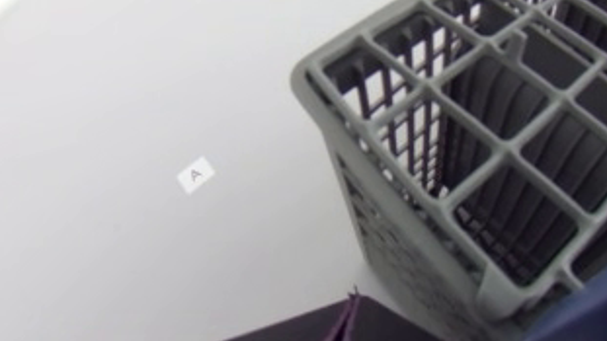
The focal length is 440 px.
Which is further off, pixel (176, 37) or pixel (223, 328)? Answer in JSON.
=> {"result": "pixel (176, 37)"}
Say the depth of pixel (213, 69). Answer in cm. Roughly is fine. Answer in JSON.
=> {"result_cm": 27}
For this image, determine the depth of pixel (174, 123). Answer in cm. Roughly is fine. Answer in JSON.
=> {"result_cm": 25}
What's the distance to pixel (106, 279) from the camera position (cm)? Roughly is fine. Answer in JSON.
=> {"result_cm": 21}
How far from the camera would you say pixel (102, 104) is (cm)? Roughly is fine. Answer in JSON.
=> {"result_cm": 27}
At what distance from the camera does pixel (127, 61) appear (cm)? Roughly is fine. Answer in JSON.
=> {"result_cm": 29}
